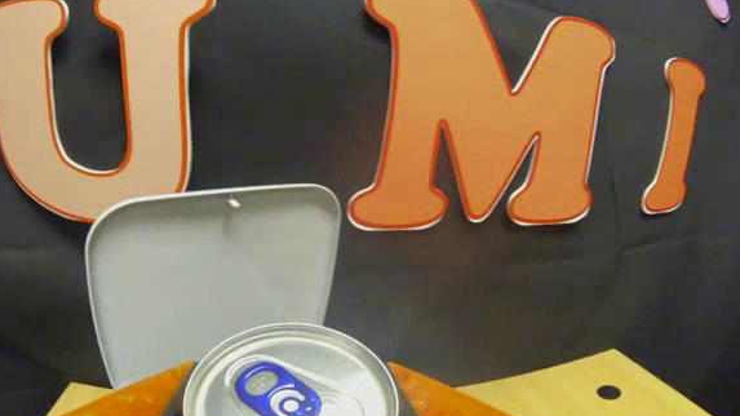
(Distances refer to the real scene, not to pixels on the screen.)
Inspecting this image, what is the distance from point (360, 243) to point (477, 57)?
0.281 metres

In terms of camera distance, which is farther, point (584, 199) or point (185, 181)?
point (584, 199)

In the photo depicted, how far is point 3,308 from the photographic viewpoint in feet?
1.360

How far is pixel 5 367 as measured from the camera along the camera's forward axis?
18.04 inches

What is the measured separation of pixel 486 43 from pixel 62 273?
627 mm

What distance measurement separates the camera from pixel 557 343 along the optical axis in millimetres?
700

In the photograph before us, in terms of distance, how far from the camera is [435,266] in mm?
538

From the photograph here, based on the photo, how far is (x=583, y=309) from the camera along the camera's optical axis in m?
0.676

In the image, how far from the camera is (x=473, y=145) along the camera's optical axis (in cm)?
47.4

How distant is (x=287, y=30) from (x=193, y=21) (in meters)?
0.098

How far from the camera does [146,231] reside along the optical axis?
0.242 m

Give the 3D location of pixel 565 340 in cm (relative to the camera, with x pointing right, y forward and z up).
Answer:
(38.9, 70.6, -28.8)

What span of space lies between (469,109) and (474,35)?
97 mm

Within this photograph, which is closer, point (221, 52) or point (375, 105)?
point (221, 52)

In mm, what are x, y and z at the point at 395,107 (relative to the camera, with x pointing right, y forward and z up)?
(31, 436, 121)

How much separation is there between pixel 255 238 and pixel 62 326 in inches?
17.25

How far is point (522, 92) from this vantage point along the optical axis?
0.463m

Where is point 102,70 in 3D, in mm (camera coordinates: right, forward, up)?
(-275, 346, 165)

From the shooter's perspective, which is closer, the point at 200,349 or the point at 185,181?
the point at 200,349

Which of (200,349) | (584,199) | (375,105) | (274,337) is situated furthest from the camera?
(584,199)

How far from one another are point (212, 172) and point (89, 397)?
1.825 ft

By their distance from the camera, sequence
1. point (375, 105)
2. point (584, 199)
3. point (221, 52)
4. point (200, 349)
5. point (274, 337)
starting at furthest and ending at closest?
point (584, 199), point (375, 105), point (221, 52), point (200, 349), point (274, 337)

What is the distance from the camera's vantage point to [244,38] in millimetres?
373
